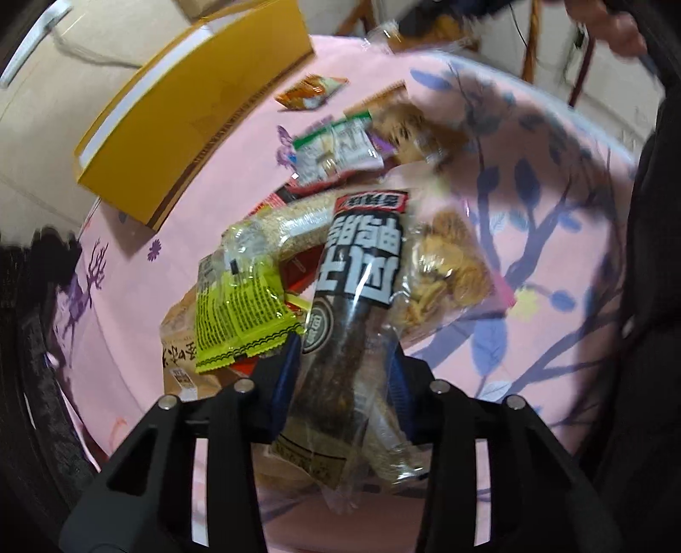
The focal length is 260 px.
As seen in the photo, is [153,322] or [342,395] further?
[153,322]

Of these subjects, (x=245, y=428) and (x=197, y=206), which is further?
(x=197, y=206)

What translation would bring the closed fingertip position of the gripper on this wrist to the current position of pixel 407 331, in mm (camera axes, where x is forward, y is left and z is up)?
(21, -41, -1)

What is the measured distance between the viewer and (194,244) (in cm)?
22.9

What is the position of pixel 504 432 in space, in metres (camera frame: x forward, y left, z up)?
(0.055, -0.048, -0.047)

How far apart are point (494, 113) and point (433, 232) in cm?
17.9

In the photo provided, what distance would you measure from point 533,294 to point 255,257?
194mm

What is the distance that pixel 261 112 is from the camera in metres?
0.27

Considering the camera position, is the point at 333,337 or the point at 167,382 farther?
the point at 167,382

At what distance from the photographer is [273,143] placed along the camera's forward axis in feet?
0.80

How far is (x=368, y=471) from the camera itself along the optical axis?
0.14 m

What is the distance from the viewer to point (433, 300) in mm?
146

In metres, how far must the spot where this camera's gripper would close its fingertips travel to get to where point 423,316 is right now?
0.05

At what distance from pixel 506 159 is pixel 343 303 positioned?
201mm

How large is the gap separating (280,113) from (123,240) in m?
0.27

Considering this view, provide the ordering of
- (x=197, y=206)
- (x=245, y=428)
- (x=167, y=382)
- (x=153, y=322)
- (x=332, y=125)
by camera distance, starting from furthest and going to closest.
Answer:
(x=197, y=206) > (x=153, y=322) > (x=332, y=125) > (x=167, y=382) > (x=245, y=428)

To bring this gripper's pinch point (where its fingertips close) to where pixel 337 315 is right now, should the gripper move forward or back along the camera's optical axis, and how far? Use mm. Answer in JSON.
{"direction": "back", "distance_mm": 18}

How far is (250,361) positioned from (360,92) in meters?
0.28

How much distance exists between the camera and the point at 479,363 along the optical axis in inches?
5.89

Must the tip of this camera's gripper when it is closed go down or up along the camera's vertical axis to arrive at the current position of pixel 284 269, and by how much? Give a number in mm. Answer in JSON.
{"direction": "up", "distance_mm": 36}

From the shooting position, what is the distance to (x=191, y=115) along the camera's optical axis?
8.08 inches

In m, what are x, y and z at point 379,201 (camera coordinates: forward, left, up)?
(0.131, -0.020, 0.036)

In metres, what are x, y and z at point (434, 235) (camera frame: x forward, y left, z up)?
(0.155, -0.059, 0.022)

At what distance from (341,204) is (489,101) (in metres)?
0.23

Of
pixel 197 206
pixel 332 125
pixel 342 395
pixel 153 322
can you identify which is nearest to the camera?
pixel 342 395

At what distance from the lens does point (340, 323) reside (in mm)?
111

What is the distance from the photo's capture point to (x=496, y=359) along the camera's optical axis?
5.80 inches
